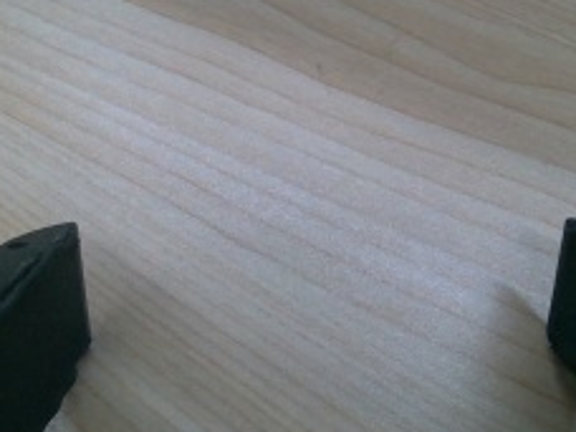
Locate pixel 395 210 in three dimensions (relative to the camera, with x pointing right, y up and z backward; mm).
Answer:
(22, 1, -114)

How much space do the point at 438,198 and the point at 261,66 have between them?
0.170ft

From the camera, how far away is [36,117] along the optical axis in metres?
0.122

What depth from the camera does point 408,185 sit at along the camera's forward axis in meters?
0.117

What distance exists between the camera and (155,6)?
0.139 meters

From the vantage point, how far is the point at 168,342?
0.100m

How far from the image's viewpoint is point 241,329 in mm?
102

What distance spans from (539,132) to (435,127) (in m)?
0.023

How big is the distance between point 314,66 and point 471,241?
0.179 ft

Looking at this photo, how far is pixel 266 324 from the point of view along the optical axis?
0.102m

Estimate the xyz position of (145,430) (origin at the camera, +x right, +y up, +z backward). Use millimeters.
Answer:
(-24, -37, -93)

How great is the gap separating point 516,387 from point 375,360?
0.025 m

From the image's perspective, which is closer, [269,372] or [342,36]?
[269,372]

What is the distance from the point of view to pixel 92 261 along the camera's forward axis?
0.352 ft

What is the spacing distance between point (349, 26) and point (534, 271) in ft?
0.239

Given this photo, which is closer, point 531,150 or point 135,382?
point 135,382

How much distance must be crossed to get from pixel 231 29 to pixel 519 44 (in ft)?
0.235

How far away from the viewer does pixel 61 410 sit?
94 millimetres

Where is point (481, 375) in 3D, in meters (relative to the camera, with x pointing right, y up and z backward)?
(0.034, -0.028, -0.099)

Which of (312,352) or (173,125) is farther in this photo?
(173,125)

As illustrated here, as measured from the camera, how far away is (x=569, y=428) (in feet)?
0.314
